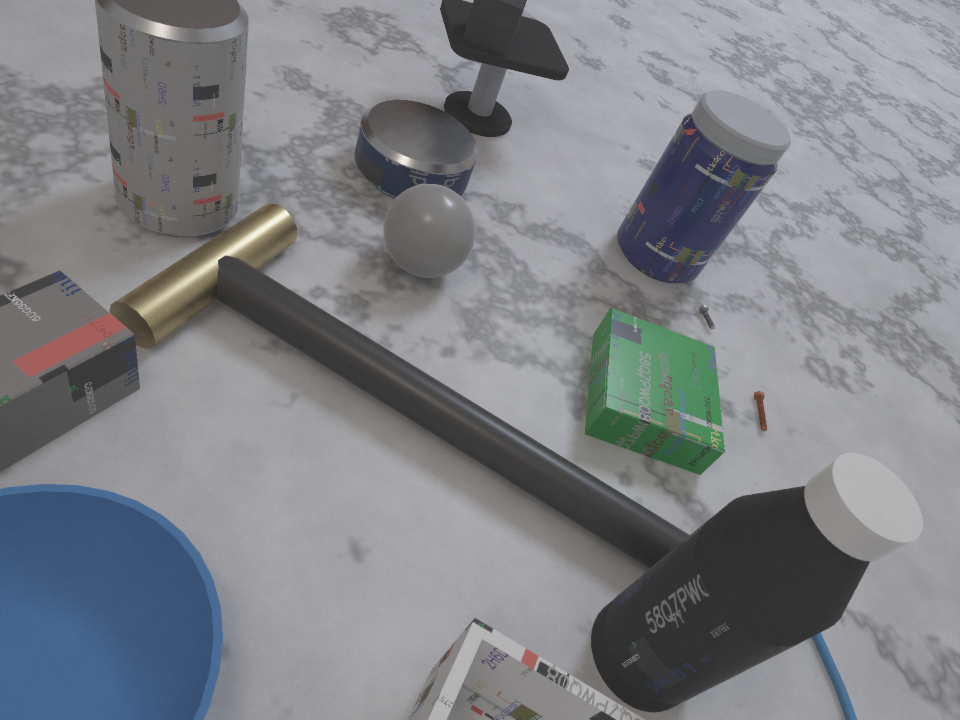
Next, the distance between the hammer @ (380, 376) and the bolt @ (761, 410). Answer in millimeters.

About 257 millimeters.

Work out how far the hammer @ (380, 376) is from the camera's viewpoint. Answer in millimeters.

Roughly 334 millimeters.

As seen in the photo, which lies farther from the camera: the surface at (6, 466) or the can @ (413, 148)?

I'd go with the can @ (413, 148).

